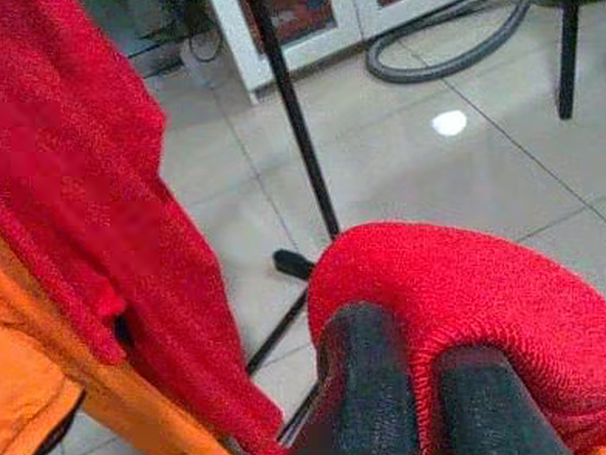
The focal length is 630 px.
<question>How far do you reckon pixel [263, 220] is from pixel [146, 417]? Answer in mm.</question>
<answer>~677 millimeters</answer>
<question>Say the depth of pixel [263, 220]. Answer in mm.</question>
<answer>~1232 millimeters</answer>
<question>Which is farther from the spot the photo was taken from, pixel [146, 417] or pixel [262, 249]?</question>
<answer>pixel [262, 249]</answer>
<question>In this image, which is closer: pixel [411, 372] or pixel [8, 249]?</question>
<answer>pixel [411, 372]</answer>
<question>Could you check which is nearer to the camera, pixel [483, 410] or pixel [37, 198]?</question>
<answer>pixel [483, 410]</answer>
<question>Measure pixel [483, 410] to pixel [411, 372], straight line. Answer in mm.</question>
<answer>~13 millimeters</answer>
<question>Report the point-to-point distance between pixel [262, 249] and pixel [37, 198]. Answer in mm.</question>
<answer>~688 millimeters</answer>
